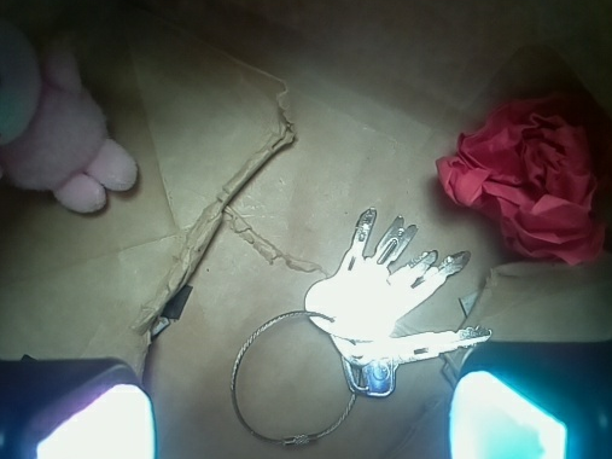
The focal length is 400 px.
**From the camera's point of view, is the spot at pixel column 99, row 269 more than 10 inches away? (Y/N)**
N

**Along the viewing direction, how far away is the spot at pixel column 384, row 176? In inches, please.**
6.2 inches

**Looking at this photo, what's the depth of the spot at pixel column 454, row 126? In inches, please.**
6.2 inches

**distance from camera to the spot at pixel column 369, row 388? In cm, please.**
14.8 centimetres

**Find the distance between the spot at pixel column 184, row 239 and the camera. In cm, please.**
15.2 centimetres

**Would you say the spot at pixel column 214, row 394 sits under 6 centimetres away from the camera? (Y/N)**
N

